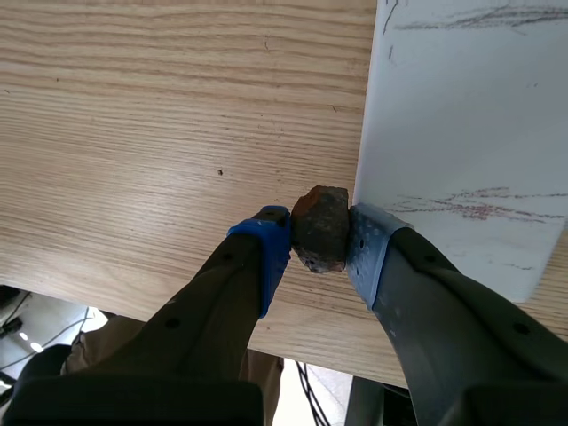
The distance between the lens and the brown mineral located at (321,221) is 12.4 centimetres.
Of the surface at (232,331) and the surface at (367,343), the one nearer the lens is the surface at (232,331).
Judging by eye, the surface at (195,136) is 13.2 centimetres from the camera.
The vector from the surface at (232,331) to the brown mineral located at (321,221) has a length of 5.0 centimetres.
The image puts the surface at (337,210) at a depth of 12.4 centimetres.
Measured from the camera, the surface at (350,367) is 16.3 centimetres away.
